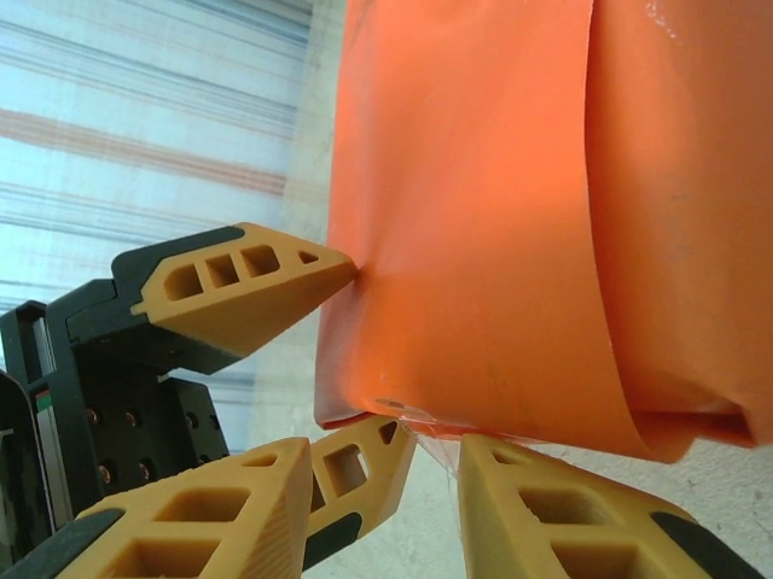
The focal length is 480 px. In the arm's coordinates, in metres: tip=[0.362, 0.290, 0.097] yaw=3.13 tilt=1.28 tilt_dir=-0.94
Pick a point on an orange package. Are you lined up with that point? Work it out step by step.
Orange package: at (551, 202)
Spot straight below the gripper: (666, 466)
Offset right in the picture: about 0.046 m (measured parallel to the ground, though from here the point appears left of the landing spot)
Offset up in the picture: about 0.035 m
Picture right, in the arm's axes = (cos(yaw), sin(yaw)) = (cos(3.13), sin(3.13)) = (-1.000, 0.012)
Picture up, in the arm's axes = (-sin(yaw), cos(yaw)) = (-0.012, -1.000)
Move = offset right * picture right + offset up * picture up = 0.046 * (-1.000, 0.012) + 0.035 * (-0.012, -1.000) = (-0.046, -0.034) m
Target = tip + move = (0.362, 0.290) + (-0.046, -0.034) = (0.316, 0.256) m
Distance to move = sqrt((-0.046)^2 + (-0.034)^2) = 0.057 m
Lined up (within 0.02 m)? 0.057 >= 0.02, so no
